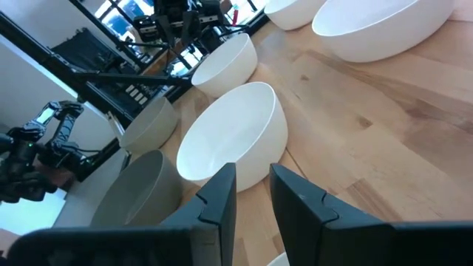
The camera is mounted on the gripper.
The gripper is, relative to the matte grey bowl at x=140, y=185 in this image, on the right.
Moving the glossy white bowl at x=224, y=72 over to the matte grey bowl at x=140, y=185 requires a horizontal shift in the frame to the left.
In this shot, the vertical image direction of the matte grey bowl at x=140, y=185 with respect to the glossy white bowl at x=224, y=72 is down.
